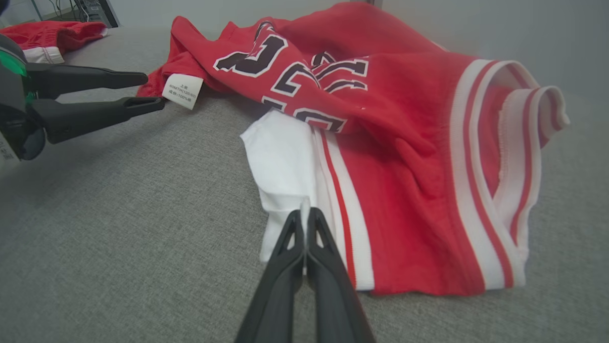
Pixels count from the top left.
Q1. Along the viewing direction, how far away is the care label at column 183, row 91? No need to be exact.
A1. That's 0.21 m.

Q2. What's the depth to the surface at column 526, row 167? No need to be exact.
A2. I'd say 0.14 m.

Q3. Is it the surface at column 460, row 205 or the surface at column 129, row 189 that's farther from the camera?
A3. The surface at column 129, row 189 is more distant.

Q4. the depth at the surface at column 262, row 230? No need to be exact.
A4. I'd say 0.14 m.

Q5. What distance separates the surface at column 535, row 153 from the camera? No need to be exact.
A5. Around 0.14 m.

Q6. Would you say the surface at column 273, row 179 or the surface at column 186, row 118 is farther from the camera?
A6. It's the surface at column 186, row 118.

